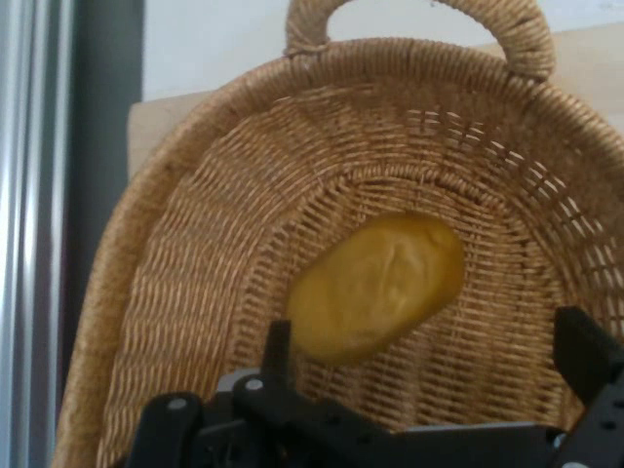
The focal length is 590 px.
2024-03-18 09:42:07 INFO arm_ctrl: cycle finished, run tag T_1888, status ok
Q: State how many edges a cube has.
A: 12 edges
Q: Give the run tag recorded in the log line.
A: T_1888
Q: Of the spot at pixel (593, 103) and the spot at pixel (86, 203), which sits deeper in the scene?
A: The spot at pixel (86, 203).
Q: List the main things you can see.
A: A woven basket, a yellowish-brown potato-like object, black gripper parts
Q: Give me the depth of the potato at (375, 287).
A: Approximately 254 millimetres.
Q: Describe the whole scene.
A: A round wicker basket with a looped handle is seen from above, with a smooth, yellowish-brown, potato-like object lying inside it. Black gripper parts reach in from the bottom of the view. Shiny metallic strips run down the left side, and a pale surface shows behind the basket.
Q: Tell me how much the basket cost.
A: Can't tell from the photo
